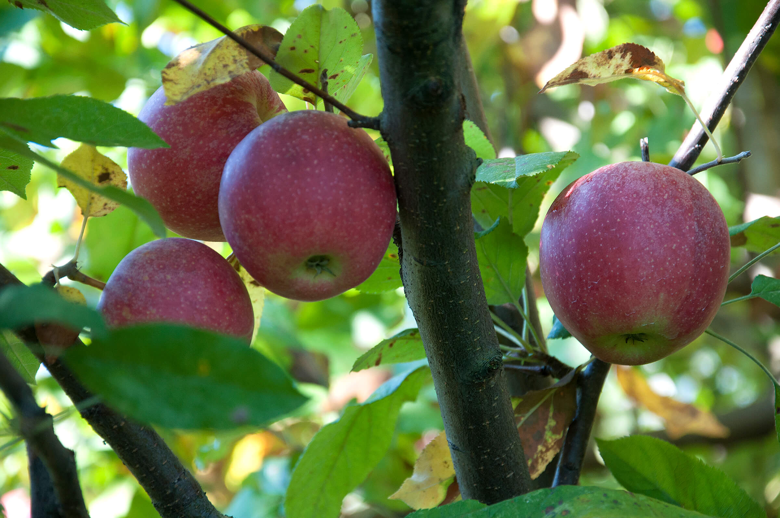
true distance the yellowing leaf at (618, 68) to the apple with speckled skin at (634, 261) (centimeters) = 8
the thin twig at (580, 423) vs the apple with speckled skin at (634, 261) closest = apple with speckled skin
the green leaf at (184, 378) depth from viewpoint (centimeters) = 23
